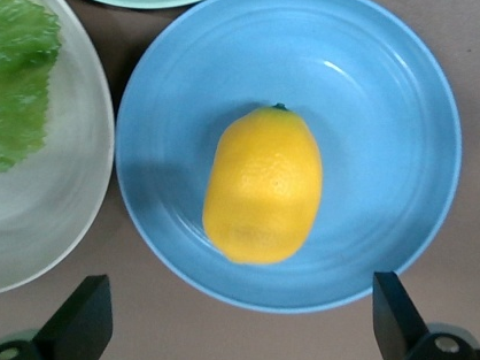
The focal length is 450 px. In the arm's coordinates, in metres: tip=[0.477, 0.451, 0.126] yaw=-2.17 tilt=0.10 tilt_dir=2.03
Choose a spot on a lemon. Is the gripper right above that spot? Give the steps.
Lemon: pixel (263, 185)
Where the gripper would land: (253, 218)
Error right in the picture ~ 0.005 m
Error up in the picture ~ 0.017 m
Picture right, in the arm's axes = (cos(yaw), sin(yaw)) = (cos(-2.17), sin(-2.17)) = (-0.564, -0.826)
Picture up, in the arm's axes = (-sin(yaw), cos(yaw)) = (0.826, -0.564)
Move = error right * picture right + error up * picture up = 0.005 * (-0.564, -0.826) + 0.017 * (0.826, -0.564) = (0.011, -0.014) m
New position = tip + move = (0.477, 0.451) + (0.011, -0.014) = (0.488, 0.437) m
Length of the move = sqrt(0.011**2 + (-0.014)**2) = 0.018 m
Lined up (within 0.02 m)? 0.018 < 0.02, so yes
